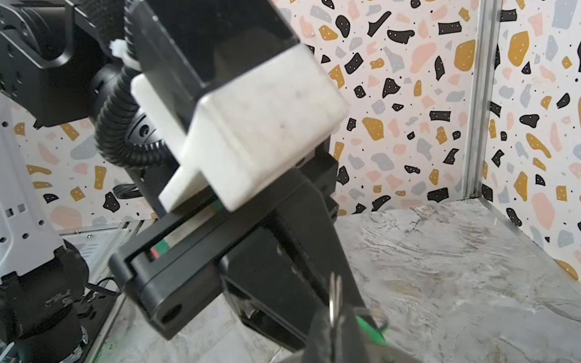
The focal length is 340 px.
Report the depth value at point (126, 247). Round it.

Roughly 14 centimetres.

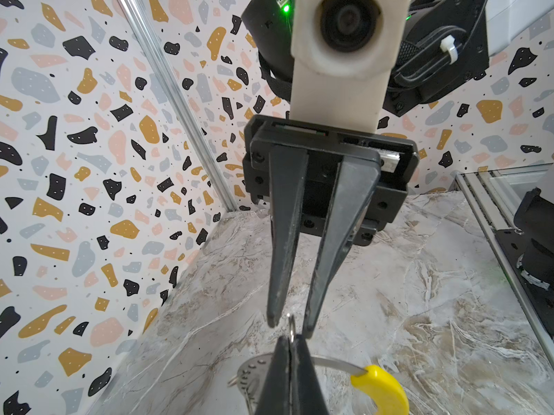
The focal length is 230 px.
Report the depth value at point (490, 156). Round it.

Roughly 57 centimetres.

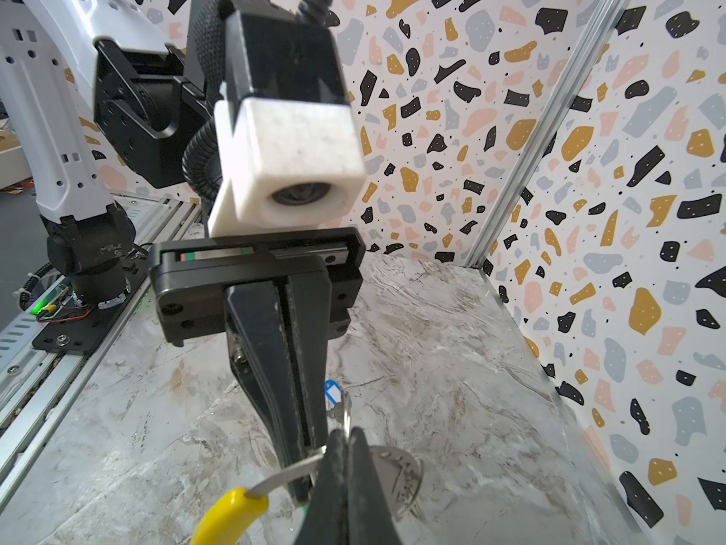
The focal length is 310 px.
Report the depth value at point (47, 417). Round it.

Roughly 33 centimetres.

